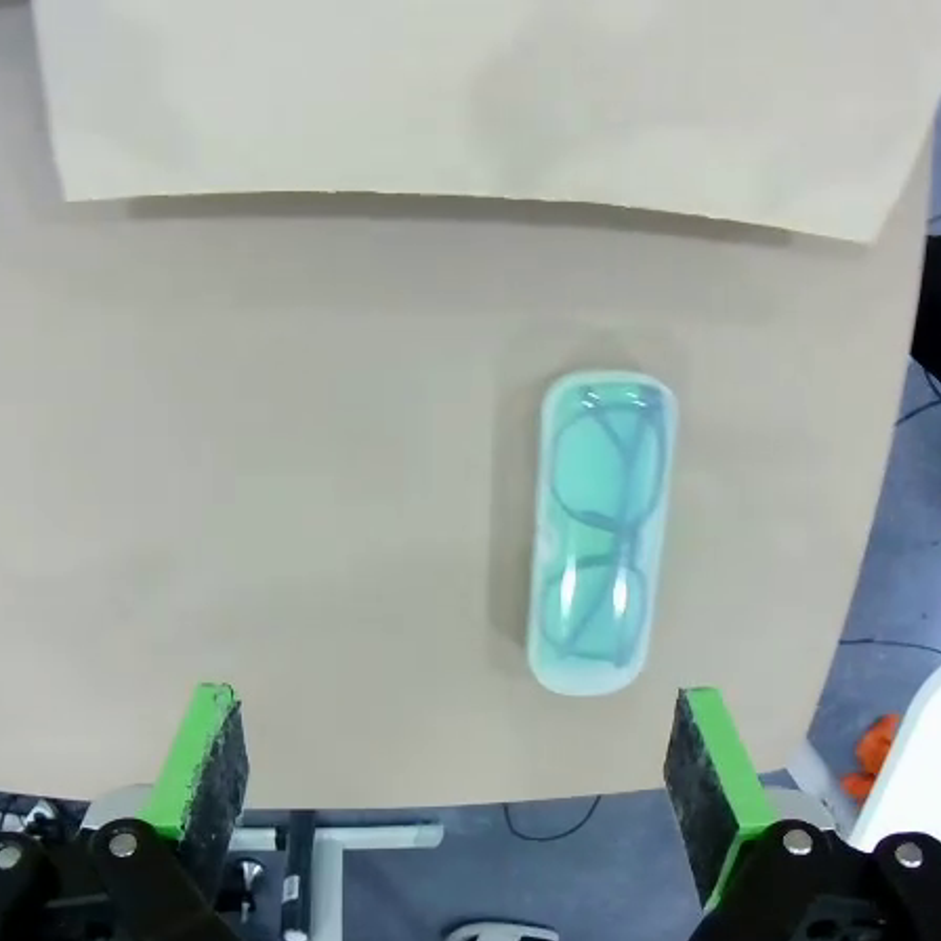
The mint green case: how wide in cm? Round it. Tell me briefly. Around 6 centimetres across.
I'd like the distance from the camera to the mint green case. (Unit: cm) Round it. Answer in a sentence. It's roughly 32 centimetres from the lens.
